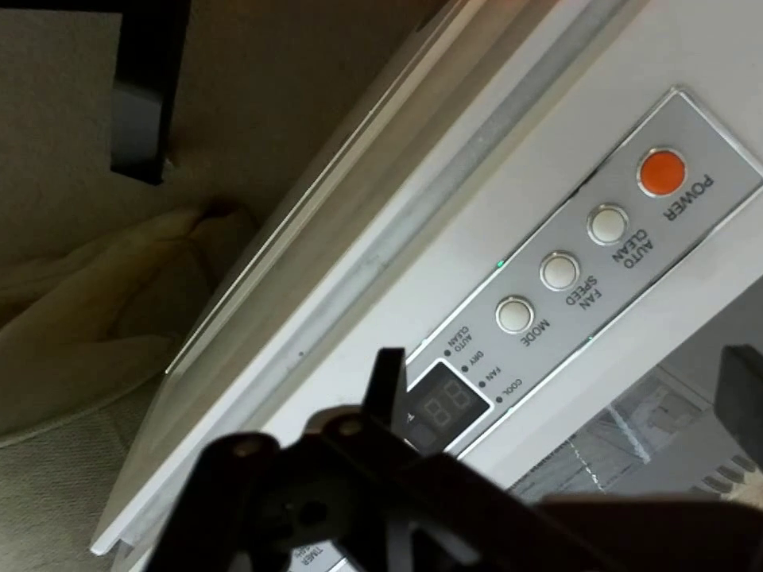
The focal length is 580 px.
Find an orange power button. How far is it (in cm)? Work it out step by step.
Location: (662, 172)
Endpoints: (637, 172), (685, 172)
Span in pixels = 685 - 637 = 48 px
Real span ~ 1.7 cm
Distance = focal length * real span / span in pixels = 580 * 1.7 / 48 = 20.5 cm
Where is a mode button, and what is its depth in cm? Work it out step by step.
Location: (516, 314)
Endpoints: (495, 315), (534, 315)
Span in pixels = 534 - 495 = 39 px
Real span ~ 1.6 cm
Distance = focal length * real span / span in pixels = 580 * 1.6 / 39 = 23.8 cm
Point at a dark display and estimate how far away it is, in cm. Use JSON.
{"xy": [441, 405], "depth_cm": 25.3}
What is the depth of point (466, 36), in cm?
29.5
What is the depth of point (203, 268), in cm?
93.7
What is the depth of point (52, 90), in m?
1.00
